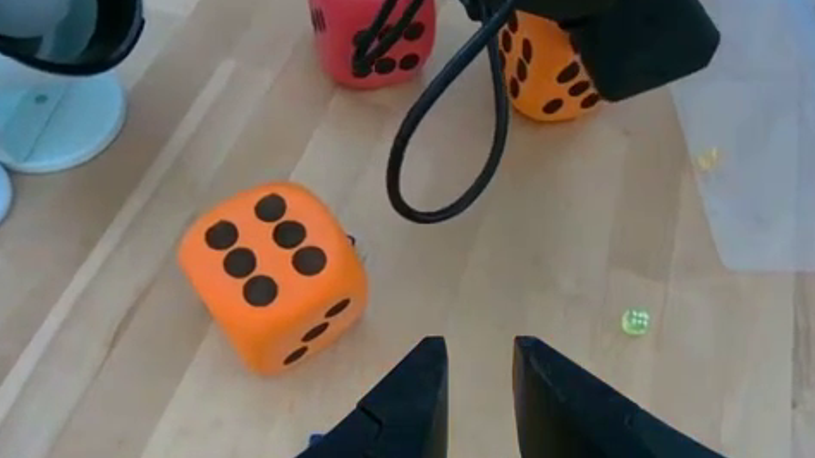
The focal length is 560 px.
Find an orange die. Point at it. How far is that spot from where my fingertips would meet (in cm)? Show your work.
Where the fingertips would meet: at (473, 363), depth: about 11.0 cm
Orange die: at (269, 259), depth: about 30.5 cm
Ahead = object depth - fingertip depth = 30.5 - 11.0 = 19.5 cm
Right of the fingertips: about -9.4 cm
Down from the fingertips: about -2.3 cm
Total distance = sqrt(ahead^2 + right^2 + down^2) = sqrt(19.5^2 + (-9.4)^2 + (-2.3)^2) = 21.8 cm
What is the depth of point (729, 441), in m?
0.37
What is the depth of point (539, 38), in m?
0.39
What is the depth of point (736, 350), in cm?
39.2
